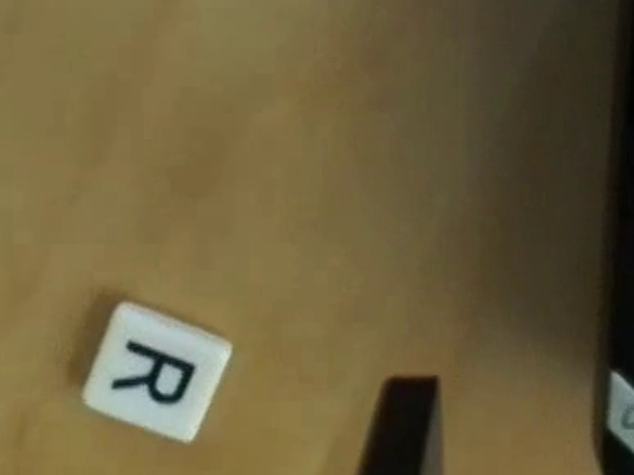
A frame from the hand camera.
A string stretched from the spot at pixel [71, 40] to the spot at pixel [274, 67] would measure 2.9 centimeters.
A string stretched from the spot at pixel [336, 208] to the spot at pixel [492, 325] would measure 3.2 centimeters.
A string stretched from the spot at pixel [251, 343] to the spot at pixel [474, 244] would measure 4.0 centimeters.
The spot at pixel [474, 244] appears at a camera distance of 18.8 centimeters.
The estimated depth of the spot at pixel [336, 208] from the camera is 18.8 centimeters.
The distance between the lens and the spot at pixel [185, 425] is 20.1 centimeters.
